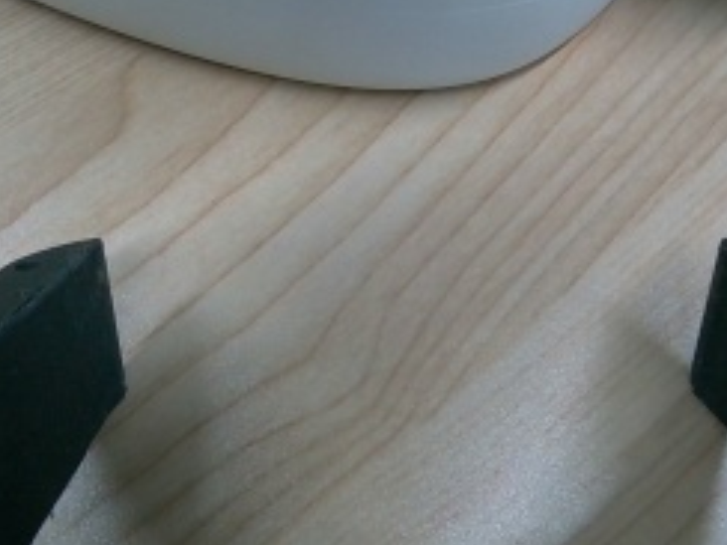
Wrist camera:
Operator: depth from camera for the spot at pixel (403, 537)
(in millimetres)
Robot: Looking through the camera, the spot at pixel (403, 537) is about 89 millimeters away.
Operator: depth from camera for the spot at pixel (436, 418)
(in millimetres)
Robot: Looking through the camera, the spot at pixel (436, 418) is about 96 millimeters away.
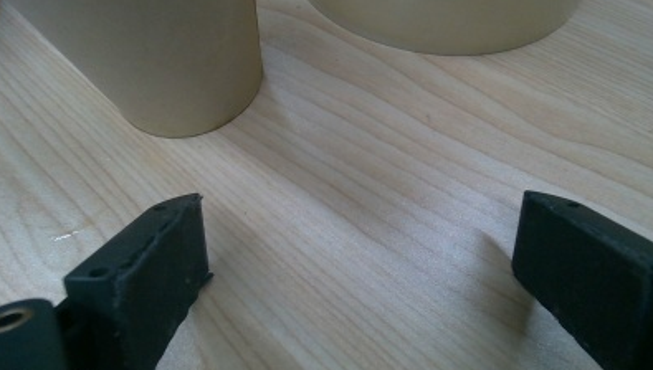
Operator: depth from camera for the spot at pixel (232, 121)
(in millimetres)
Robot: Looking through the camera, the spot at pixel (232, 121) is about 123 millimeters away.
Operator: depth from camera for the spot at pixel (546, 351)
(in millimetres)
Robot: Looking through the camera, the spot at pixel (546, 351) is about 89 millimeters away.
